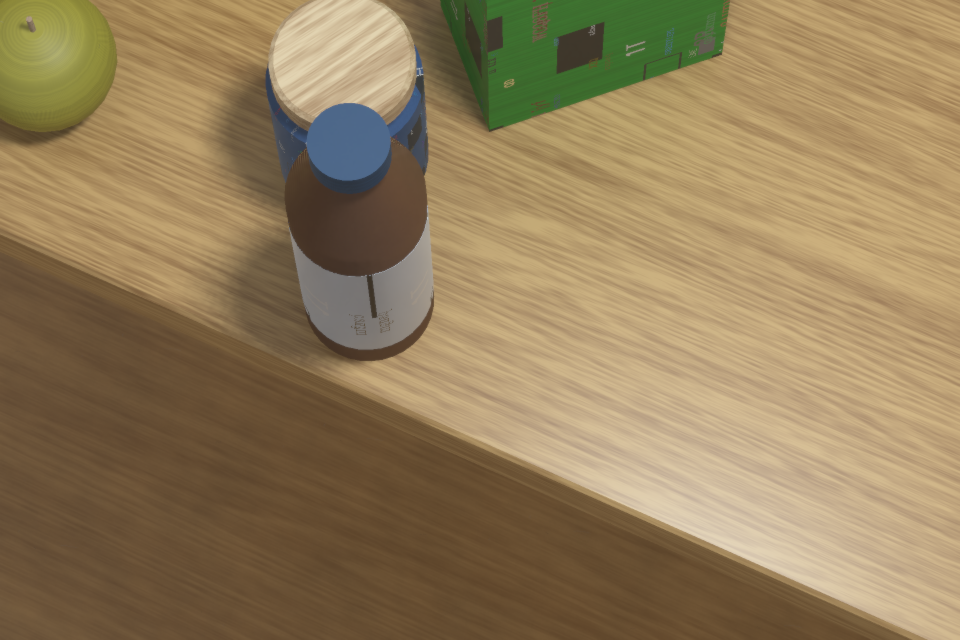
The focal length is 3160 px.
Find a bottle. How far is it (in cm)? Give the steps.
Pixel: (360, 235)
Opposite edges: (292, 241), (428, 222)
Size in pixels = √((428 − 292)² + (241 − 222)²) = 137 px
True size ≈ 5.1 cm
Distance from the camera = focal length × true size / size in pixels = 3160 × 5.1 / 137 = 117.6 cm
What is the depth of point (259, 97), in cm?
131.8
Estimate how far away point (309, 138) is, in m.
1.129
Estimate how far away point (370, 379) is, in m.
1.278
